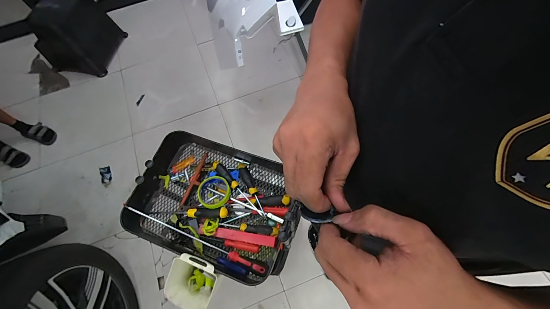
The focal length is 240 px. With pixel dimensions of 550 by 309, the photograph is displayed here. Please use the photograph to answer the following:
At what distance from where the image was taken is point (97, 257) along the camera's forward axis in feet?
3.554

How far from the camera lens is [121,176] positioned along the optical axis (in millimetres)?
1563

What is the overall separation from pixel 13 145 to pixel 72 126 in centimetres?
33.6

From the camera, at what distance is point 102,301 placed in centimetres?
106.2

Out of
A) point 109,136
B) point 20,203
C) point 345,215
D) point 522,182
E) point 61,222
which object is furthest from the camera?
point 109,136

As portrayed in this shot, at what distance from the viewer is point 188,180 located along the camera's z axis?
2.458 ft

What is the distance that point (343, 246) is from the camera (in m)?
0.188

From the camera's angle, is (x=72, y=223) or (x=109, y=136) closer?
(x=72, y=223)

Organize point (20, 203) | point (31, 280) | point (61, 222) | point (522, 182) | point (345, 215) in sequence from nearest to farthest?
point (522, 182)
point (345, 215)
point (31, 280)
point (61, 222)
point (20, 203)

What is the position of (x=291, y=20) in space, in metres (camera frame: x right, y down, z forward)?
(0.057, -0.457, 0.833)

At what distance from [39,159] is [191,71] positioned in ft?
3.971

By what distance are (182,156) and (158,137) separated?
39.00 inches

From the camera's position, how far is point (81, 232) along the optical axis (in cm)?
136.4

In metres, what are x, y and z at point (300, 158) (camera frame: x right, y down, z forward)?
(0.021, 0.003, 0.197)

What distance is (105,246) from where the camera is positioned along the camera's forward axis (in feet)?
4.441

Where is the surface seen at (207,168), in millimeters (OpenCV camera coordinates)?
(-206, 43, 741)

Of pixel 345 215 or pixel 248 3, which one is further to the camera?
pixel 248 3

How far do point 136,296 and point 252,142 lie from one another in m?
1.048

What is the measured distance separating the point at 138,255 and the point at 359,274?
57.81 inches

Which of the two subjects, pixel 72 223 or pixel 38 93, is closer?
pixel 72 223

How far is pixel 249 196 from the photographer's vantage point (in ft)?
2.288

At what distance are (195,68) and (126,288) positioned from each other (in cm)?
148.7

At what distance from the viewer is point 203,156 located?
0.750 metres
